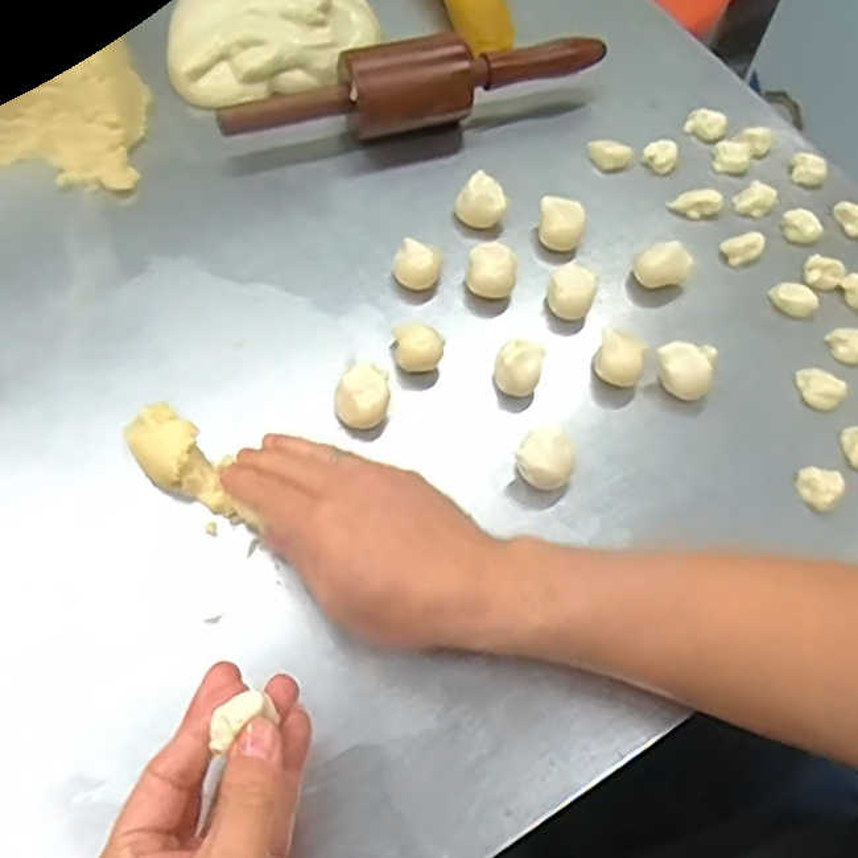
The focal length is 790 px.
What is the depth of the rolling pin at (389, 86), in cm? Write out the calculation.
Endpoints: (216, 126), (605, 44)
True span ≈ 29.0 cm
Span in the image = √((605 − 216)² + (126 − 44)²) = 398 px
Distance = focal length × true span / span in the image = 790 × 29.0 / 398 = 57.6 cm
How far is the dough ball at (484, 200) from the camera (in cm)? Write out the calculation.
Endpoints: (498, 181), (465, 225)
True span ≈ 3.9 cm
Span in the image = √((498 − 465)² + (225 − 181)²) = 55 px
Distance = focal length × true span / span in the image = 790 × 3.9 / 55 = 56.0 cm
